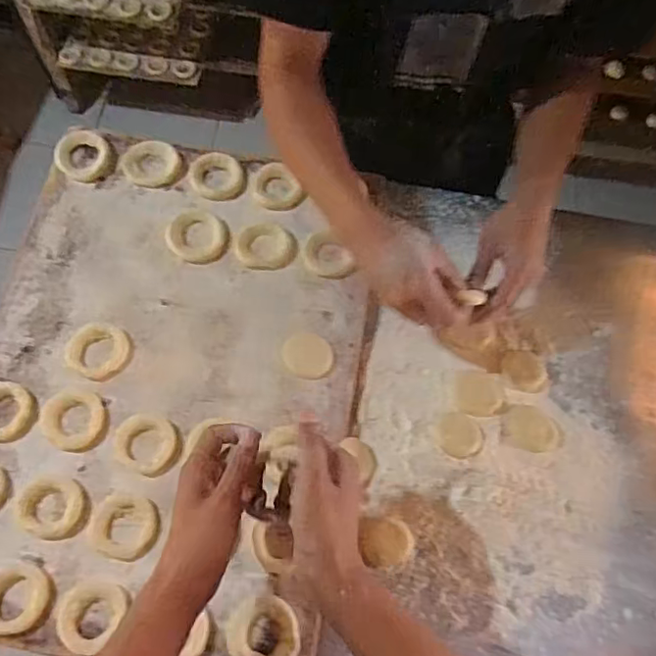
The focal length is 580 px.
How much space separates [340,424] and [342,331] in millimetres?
109

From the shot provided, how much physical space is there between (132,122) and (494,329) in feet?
5.70

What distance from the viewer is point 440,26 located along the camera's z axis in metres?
0.64

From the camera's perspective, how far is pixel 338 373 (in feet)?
2.17

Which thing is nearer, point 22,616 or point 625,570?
point 22,616

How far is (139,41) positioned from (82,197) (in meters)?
1.22

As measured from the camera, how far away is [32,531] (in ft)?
1.89

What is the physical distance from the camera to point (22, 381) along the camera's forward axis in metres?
0.63

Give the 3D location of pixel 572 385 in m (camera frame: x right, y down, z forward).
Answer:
(0.291, 0.070, 0.701)

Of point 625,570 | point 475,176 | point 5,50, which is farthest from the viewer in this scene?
point 5,50

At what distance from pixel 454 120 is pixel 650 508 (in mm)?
540

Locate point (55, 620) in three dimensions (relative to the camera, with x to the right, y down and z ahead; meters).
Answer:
(-0.263, 0.282, 0.538)

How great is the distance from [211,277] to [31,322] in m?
0.21

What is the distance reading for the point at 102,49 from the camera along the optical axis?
173.7cm

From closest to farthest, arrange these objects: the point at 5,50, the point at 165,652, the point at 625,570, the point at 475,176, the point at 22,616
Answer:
the point at 165,652 → the point at 22,616 → the point at 625,570 → the point at 475,176 → the point at 5,50

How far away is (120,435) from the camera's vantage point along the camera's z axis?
1.993 ft

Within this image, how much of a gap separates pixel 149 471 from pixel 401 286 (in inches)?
12.76

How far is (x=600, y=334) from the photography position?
0.72m

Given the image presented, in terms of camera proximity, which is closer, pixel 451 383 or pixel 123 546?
pixel 123 546

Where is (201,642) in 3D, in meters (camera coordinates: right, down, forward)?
(-0.122, 0.303, 0.539)

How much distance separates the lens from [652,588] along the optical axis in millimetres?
622

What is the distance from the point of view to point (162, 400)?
64.1 centimetres

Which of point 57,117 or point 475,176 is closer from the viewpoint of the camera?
point 475,176
